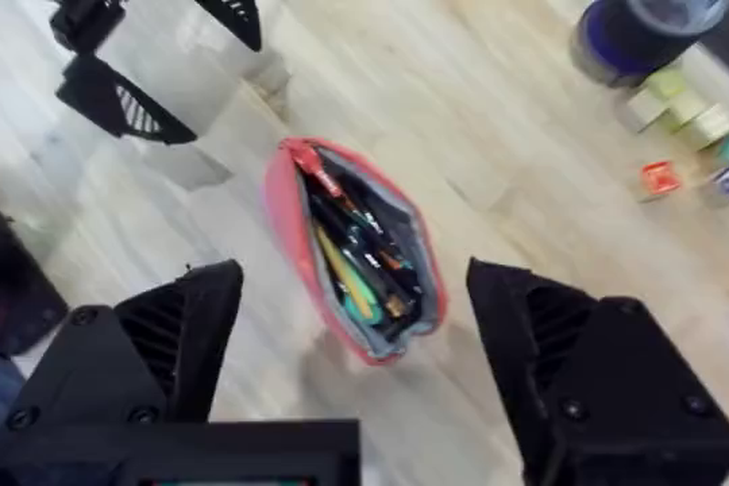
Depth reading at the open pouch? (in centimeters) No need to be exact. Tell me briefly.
Depth: 47 cm.
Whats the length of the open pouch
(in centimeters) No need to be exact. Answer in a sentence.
It's about 21 cm long.
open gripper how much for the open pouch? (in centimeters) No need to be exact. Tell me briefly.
Close to 11 cm.
